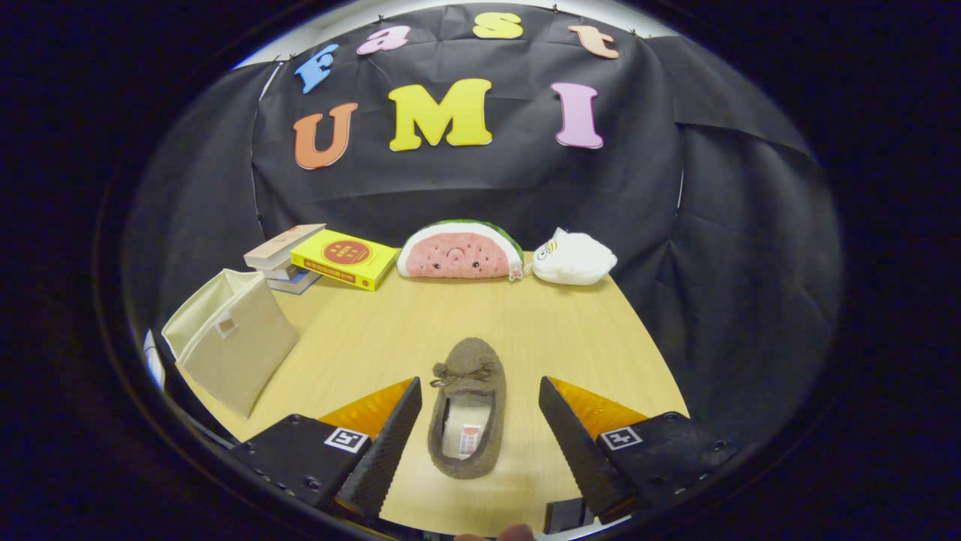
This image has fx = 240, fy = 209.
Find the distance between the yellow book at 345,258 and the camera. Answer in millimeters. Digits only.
544
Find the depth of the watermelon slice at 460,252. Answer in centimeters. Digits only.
53.9
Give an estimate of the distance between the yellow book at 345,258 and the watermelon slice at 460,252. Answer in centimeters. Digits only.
30.4
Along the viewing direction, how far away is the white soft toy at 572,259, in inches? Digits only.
19.7
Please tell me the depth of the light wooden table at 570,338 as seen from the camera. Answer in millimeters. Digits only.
385
